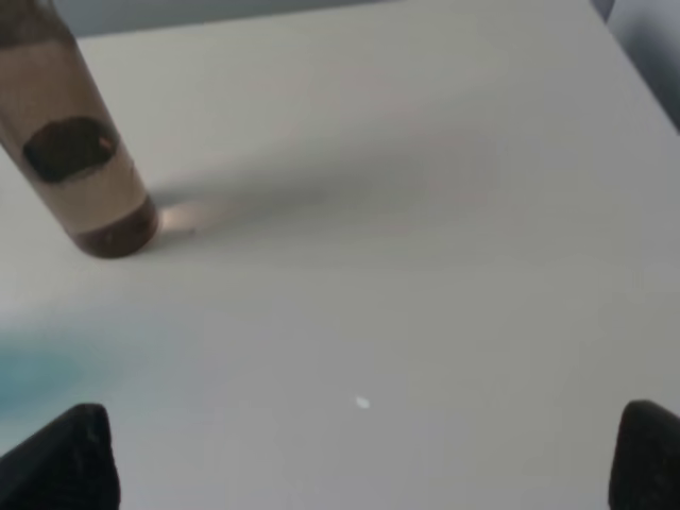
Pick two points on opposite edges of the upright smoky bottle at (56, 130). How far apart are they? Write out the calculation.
True span ~ 5.5 cm
Opposite edges: (8, 154), (105, 108)
Apparent span = sqrt((105 - 8)**2 + (154 - 108)**2) = 107 px
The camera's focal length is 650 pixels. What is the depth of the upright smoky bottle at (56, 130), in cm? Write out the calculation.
Distance = focal length * true span / apparent span = 650 * 5.5 / 107 = 33.4 cm
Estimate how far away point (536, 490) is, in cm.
33.3
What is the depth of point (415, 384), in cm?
36.8
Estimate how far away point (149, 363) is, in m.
0.38
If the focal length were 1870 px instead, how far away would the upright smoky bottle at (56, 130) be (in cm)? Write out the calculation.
Distance = focal length * true span / apparent span = 1870 * 5.5 / 107 = 96.1 cm
